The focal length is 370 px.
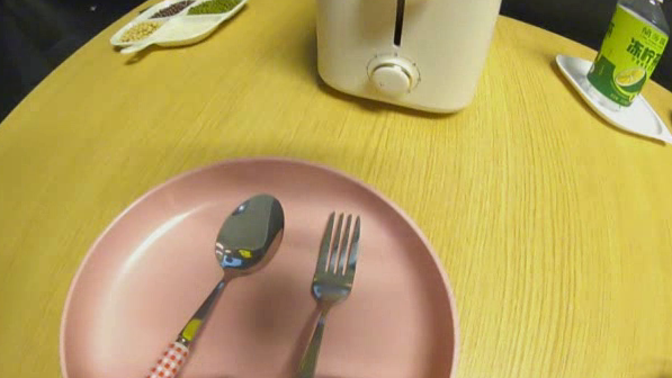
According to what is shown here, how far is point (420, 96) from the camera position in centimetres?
26.8

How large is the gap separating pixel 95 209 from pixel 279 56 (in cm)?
23.9

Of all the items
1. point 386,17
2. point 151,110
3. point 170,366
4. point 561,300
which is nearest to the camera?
point 170,366

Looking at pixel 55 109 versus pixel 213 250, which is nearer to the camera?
pixel 213 250

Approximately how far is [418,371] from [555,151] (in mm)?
230

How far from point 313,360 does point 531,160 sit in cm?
22.9

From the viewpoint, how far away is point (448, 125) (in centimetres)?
28.1

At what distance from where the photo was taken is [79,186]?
0.250 metres

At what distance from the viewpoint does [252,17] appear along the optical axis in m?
0.424

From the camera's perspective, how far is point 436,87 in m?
0.257

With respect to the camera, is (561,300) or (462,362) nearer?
(462,362)

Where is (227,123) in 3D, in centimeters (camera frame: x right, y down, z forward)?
(-8.4, -6.3, 28.4)

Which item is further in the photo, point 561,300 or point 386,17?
point 386,17

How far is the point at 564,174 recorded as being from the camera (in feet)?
0.825

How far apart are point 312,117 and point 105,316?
0.218 m

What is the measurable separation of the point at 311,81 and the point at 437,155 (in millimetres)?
136

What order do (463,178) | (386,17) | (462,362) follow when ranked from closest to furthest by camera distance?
(462,362)
(386,17)
(463,178)

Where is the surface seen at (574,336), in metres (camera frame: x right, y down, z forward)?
(0.150, 0.090, 0.173)

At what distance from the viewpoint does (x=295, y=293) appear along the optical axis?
187 mm

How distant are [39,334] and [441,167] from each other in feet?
1.017

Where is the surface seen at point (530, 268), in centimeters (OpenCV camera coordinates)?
(12.3, 4.9, 20.3)

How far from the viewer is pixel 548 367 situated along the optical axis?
162mm

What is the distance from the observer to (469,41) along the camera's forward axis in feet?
0.712
